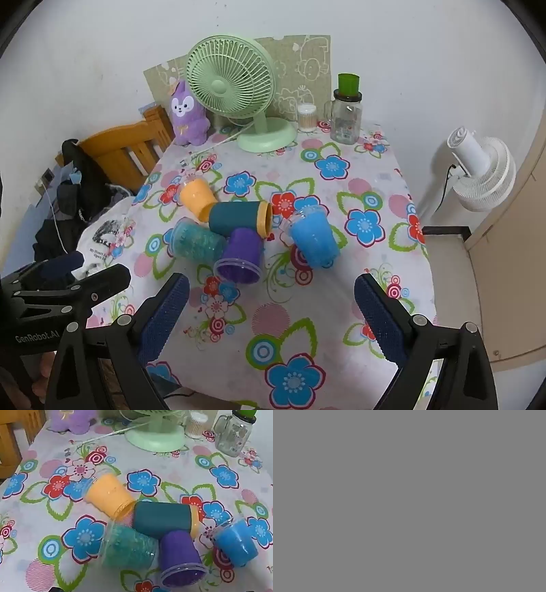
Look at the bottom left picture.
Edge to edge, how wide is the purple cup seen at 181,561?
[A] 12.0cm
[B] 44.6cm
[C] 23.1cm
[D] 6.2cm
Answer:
D
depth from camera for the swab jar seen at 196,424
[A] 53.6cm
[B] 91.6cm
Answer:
A
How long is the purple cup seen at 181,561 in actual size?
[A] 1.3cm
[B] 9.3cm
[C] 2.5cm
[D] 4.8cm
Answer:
B
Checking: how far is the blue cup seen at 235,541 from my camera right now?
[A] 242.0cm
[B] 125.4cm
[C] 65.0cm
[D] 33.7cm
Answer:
D
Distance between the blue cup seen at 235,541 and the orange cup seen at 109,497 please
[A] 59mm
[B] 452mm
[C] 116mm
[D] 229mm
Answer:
D
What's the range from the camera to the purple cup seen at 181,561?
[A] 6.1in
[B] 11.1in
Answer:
B
